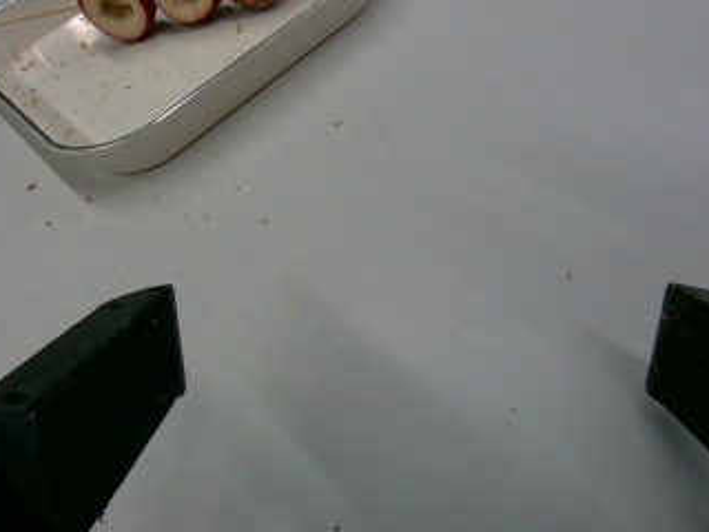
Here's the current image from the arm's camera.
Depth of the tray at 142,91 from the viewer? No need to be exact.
The camera is 19 cm from the tray at 142,91.
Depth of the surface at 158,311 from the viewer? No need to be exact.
The camera is 8 cm from the surface at 158,311.
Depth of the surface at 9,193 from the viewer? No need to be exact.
The camera is 18 cm from the surface at 9,193.
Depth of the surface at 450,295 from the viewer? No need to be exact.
The camera is 12 cm from the surface at 450,295.
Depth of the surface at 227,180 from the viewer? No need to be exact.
The camera is 16 cm from the surface at 227,180.
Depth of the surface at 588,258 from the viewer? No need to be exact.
The camera is 12 cm from the surface at 588,258.
